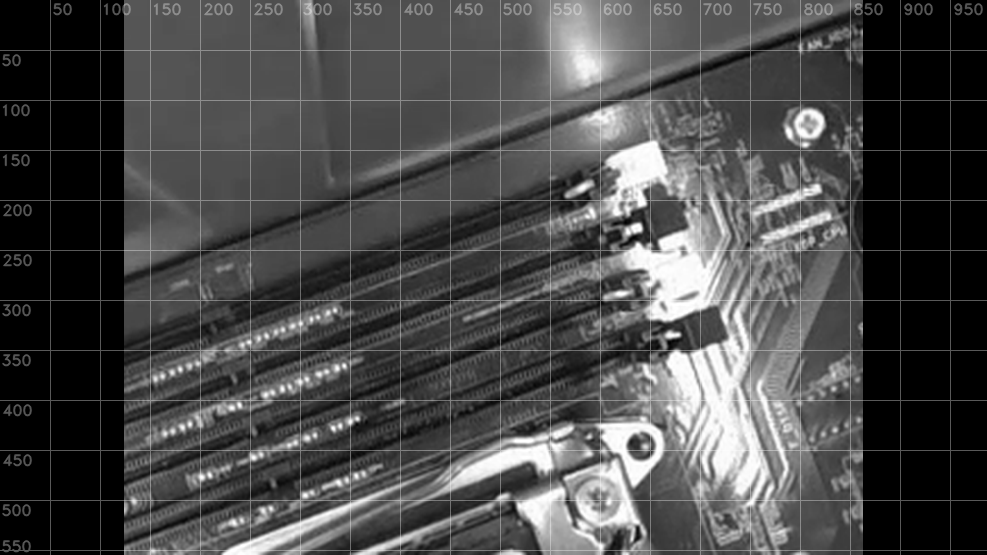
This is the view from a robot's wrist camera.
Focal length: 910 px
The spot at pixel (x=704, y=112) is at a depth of 18.1 centimeters.
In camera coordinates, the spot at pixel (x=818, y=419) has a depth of 18.2 centimeters.
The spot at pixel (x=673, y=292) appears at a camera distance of 16.1 centimeters.
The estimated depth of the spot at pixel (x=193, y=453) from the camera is 16.0 centimeters.
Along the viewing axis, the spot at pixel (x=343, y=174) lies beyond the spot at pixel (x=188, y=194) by 2.6 centimeters.
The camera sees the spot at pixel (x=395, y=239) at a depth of 16.8 centimeters.
